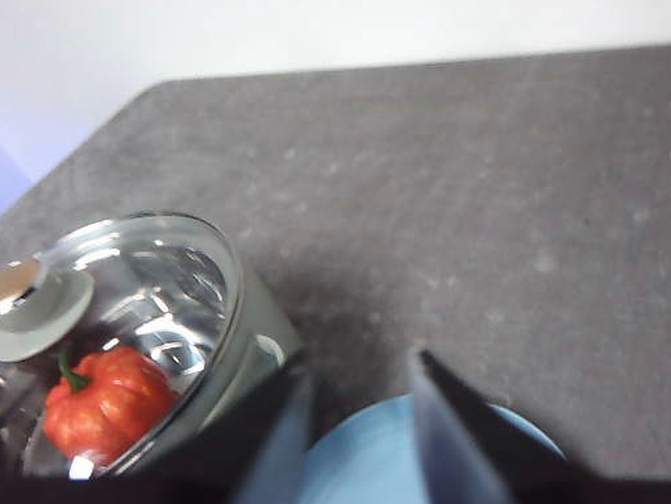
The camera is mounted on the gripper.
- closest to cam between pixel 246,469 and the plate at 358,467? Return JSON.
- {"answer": "pixel 246,469"}
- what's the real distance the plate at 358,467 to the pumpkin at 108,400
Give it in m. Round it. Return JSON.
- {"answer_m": 0.17}
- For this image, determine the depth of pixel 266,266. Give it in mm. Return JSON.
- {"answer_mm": 595}
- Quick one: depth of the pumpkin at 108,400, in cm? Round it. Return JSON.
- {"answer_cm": 39}
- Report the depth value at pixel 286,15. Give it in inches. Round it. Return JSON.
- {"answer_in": 33}
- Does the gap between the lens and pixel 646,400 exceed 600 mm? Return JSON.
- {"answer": false}
